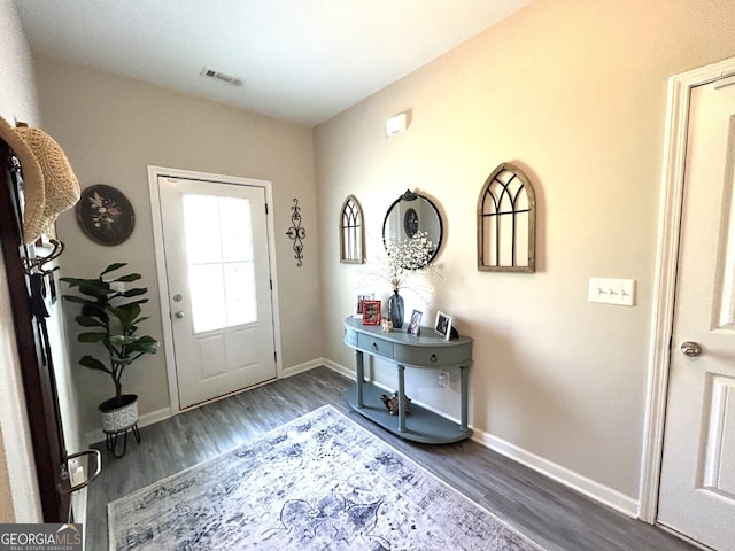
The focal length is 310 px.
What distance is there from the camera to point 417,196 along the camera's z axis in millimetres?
2387

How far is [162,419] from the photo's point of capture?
101 inches

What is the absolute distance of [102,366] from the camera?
2.07 metres

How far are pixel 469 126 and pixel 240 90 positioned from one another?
1.88 m

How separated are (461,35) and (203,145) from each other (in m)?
2.19

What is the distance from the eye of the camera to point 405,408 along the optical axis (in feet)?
7.98

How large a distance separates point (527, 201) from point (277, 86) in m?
2.13

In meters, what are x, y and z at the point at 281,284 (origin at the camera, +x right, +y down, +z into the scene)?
(-0.91, 0.09, 3.24)

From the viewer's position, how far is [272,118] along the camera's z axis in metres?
3.06

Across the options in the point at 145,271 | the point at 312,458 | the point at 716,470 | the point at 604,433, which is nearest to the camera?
the point at 716,470

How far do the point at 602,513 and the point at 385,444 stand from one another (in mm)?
1238

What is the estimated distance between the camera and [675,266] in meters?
1.38

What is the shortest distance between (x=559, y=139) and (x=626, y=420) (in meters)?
1.52

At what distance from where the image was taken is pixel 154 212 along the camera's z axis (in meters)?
2.46

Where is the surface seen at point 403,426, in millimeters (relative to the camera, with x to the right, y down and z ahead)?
(266, 1110, 2244)

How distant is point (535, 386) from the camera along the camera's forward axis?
1.87 m

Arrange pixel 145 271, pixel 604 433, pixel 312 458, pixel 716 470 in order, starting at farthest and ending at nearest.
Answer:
pixel 145 271 → pixel 312 458 → pixel 604 433 → pixel 716 470

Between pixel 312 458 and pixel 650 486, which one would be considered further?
pixel 312 458

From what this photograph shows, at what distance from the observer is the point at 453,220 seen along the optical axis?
2.21 metres

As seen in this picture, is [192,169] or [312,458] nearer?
[312,458]

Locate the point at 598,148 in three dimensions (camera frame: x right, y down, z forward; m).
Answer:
(1.17, -0.64, 1.55)

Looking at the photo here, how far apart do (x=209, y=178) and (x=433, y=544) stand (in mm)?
3000
